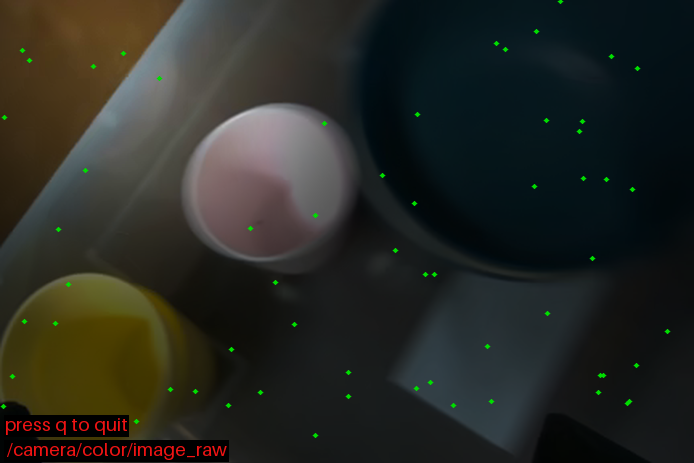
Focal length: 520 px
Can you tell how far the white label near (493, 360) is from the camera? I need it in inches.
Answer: 11.7 inches
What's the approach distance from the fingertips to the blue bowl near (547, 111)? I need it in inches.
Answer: 9.1 inches
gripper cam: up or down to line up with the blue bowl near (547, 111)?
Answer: Up
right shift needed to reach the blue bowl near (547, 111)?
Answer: Yes
